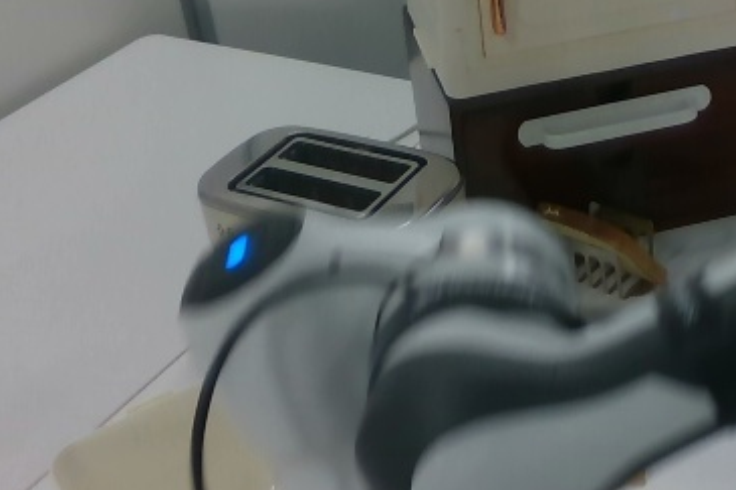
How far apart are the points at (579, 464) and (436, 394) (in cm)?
6.0
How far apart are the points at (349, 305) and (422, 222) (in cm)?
4.9
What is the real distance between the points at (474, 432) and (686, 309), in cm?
9.1
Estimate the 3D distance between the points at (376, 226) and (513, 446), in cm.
13.7
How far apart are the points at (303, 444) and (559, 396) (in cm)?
15.2
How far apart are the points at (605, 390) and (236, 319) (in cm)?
16.7
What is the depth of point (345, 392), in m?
0.550
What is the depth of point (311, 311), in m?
0.533
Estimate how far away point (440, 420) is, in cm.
45.8
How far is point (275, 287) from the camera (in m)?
0.524
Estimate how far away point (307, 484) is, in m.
0.575
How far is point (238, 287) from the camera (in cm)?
52.3
